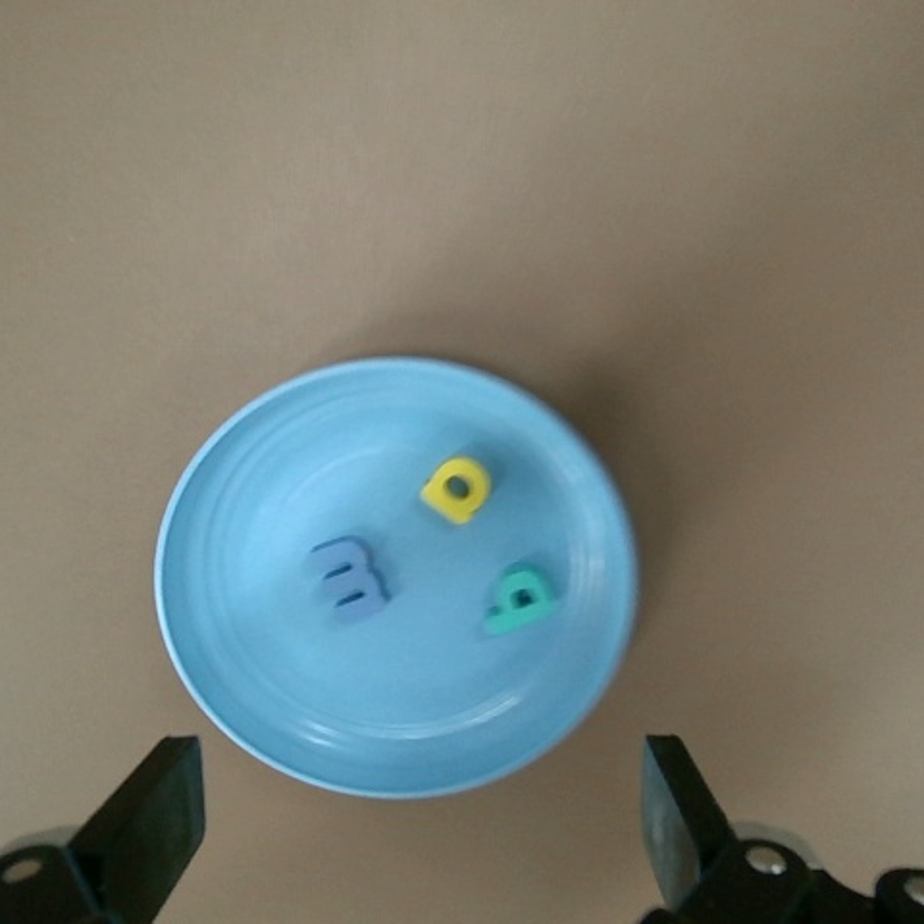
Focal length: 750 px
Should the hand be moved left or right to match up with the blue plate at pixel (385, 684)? left
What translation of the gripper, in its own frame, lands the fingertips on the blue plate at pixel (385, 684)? 29 mm left, 51 mm down, 172 mm forward
